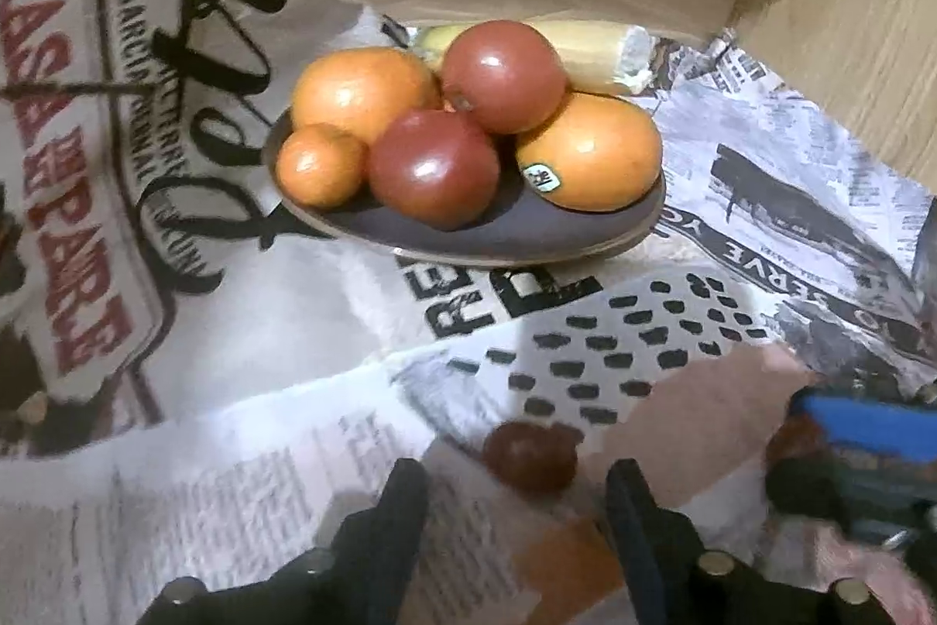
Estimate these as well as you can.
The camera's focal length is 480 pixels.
Side to side, the width of the small dark brownish-red fruit near (528,457) is about 2.5 cm.
The small dark red fruit near (502,76) appears at a camera distance of 14.9 cm.
